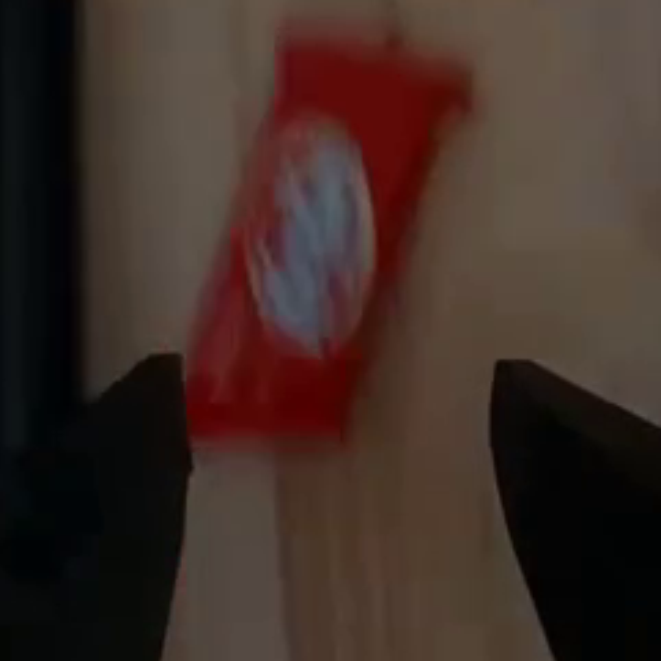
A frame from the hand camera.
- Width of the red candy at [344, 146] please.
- Close to 29 mm.
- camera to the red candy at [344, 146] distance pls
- It's roughly 146 mm from the lens.
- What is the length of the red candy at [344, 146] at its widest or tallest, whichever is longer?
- About 68 mm.
